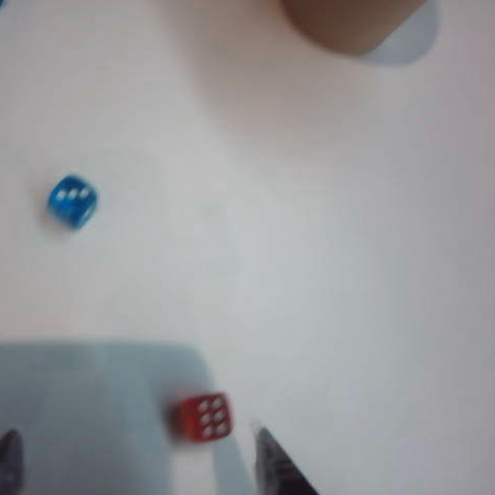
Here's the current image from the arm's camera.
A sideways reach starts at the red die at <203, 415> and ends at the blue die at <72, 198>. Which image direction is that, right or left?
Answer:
left
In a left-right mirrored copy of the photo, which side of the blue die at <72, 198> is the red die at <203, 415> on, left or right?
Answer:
left
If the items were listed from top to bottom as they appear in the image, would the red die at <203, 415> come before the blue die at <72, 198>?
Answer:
no
